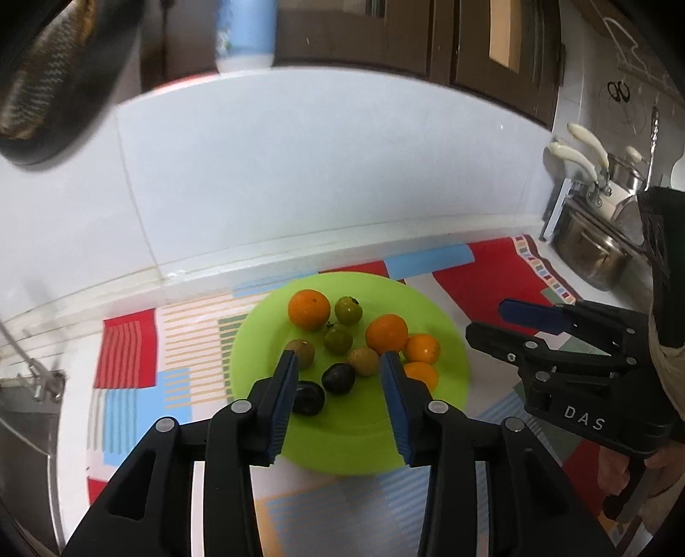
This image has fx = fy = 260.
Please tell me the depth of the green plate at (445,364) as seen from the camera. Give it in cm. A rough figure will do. The depth is 22 cm.
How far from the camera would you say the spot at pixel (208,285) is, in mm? Depth: 270 mm.
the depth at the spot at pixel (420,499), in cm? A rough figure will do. Estimated at 15 cm.
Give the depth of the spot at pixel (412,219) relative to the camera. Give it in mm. About 337 mm from the camera.
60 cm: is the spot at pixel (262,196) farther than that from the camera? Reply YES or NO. NO.
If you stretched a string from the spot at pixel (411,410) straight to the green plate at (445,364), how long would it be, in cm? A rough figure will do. About 16 cm apart.
